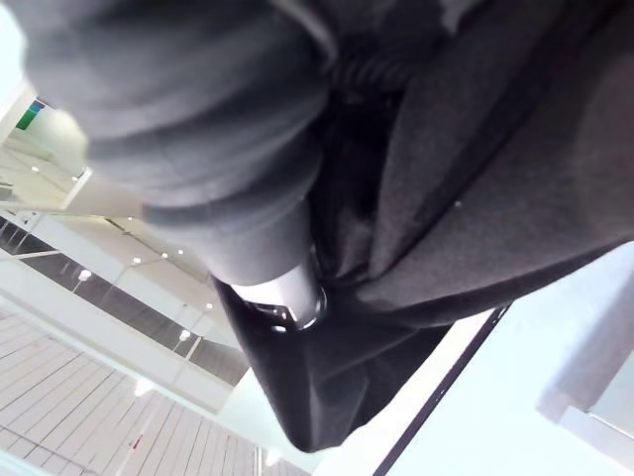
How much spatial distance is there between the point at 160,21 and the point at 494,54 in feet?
0.18

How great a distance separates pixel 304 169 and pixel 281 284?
3.2cm

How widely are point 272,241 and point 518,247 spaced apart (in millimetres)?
53

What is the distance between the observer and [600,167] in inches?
2.05

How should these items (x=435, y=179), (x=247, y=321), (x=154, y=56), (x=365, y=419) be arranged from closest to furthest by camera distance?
(x=154, y=56) < (x=435, y=179) < (x=247, y=321) < (x=365, y=419)

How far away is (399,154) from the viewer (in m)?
0.06

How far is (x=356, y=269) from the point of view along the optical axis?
8.0 cm

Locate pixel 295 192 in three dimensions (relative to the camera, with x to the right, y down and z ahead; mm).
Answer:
(-3, -12, 61)

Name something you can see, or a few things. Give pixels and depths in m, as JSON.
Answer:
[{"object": "black cloth", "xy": [475, 178], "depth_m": 0.061}]

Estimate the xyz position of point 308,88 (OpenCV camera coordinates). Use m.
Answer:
(0.000, -0.029, 0.054)

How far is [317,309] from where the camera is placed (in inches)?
3.57

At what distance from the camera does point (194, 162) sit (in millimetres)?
52

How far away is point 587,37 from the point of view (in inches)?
1.89

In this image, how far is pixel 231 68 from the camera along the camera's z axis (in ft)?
0.15

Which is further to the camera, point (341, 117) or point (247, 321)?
point (247, 321)

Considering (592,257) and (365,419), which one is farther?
(365,419)

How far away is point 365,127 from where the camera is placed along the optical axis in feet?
0.22

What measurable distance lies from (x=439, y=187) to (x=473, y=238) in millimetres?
13
